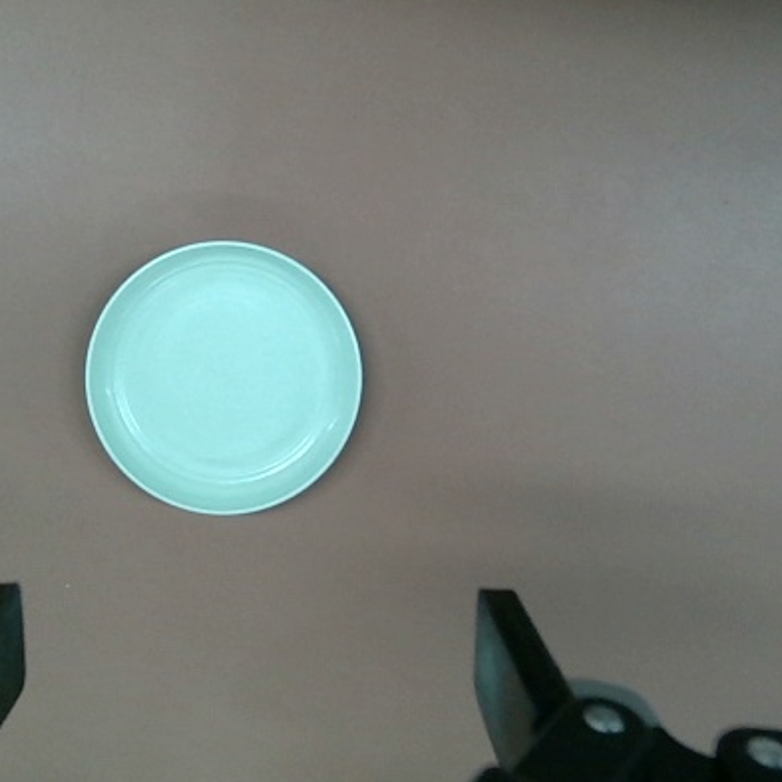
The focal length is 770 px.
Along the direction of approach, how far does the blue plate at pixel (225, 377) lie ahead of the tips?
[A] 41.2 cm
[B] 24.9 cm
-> A
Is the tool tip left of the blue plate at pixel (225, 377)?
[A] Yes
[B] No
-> B
